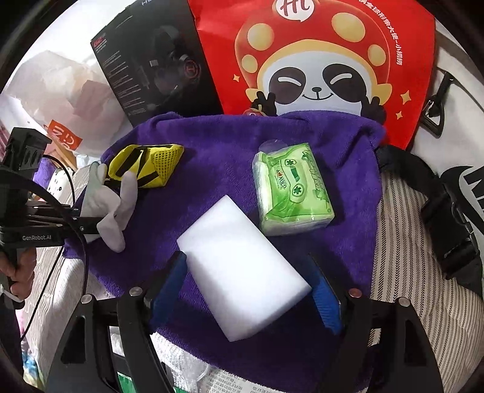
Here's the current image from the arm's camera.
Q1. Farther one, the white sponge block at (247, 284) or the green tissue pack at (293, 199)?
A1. It's the green tissue pack.

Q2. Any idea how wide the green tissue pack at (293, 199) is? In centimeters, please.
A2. I'd estimate 5 cm.

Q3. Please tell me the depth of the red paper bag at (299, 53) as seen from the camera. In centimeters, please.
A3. Roughly 12 cm.

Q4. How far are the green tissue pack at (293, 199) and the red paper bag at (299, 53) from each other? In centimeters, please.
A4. About 13 cm apart.

